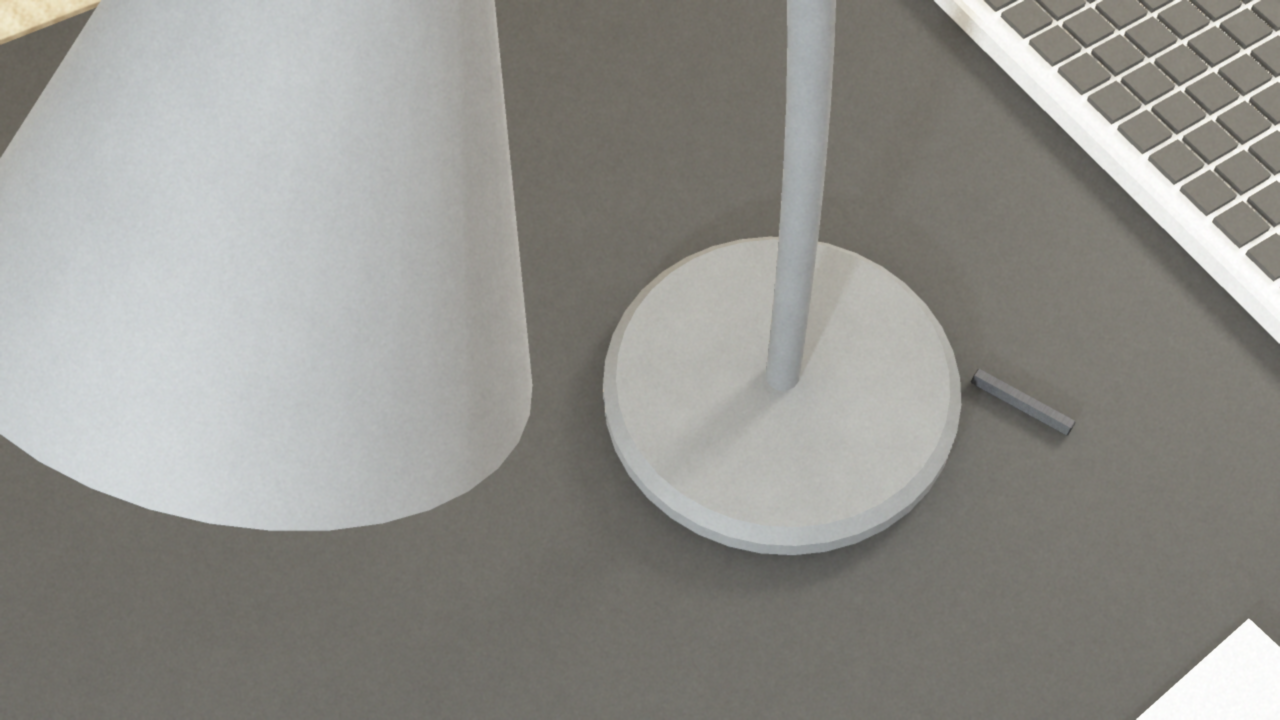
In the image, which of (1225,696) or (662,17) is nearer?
(1225,696)

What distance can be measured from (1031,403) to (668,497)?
5.76 inches

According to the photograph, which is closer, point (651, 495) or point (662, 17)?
point (651, 495)

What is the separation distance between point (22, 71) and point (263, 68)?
53.7 centimetres

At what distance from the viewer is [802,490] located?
0.585 metres

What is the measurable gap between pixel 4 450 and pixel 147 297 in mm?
415

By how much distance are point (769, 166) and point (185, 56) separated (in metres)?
0.469

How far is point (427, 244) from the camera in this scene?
251 mm

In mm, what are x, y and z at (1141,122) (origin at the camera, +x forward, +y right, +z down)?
(675, 210, -99)

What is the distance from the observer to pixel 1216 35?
699 millimetres

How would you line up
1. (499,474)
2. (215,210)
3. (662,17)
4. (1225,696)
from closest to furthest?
1. (215,210)
2. (1225,696)
3. (499,474)
4. (662,17)

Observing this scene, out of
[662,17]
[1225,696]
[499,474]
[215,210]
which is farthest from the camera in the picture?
[662,17]

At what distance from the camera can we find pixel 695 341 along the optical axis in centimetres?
61.9

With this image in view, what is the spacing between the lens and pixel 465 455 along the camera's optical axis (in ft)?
0.889

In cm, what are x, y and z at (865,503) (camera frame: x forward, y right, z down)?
(58.3, 8.1, 5.2)

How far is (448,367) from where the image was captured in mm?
262

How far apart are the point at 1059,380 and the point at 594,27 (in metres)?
0.261

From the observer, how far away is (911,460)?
592 millimetres

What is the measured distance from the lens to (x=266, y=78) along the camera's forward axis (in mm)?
232

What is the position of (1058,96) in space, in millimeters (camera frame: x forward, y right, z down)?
(687, 178, -112)

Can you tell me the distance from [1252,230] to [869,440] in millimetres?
187

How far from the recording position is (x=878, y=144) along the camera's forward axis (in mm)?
691
